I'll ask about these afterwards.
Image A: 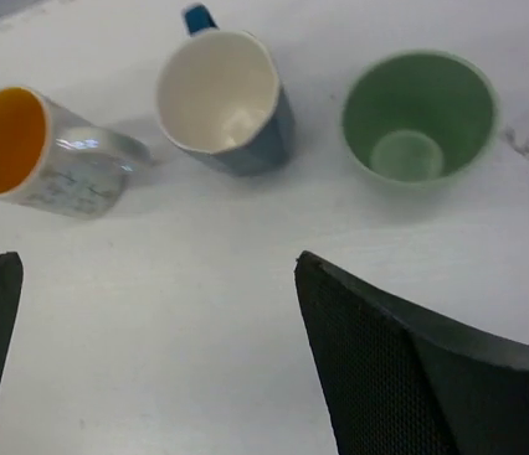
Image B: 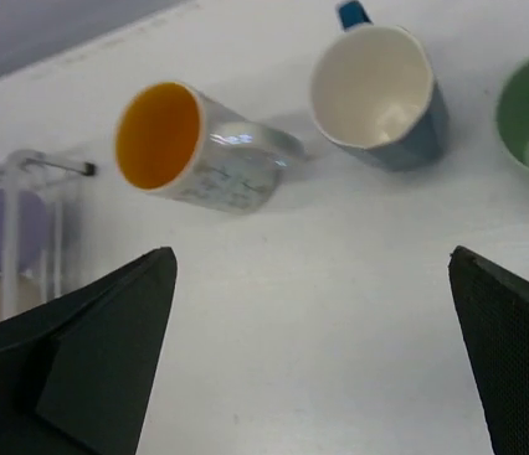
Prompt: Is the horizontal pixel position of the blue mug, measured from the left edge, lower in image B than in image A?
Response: no

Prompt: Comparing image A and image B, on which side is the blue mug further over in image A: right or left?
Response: left

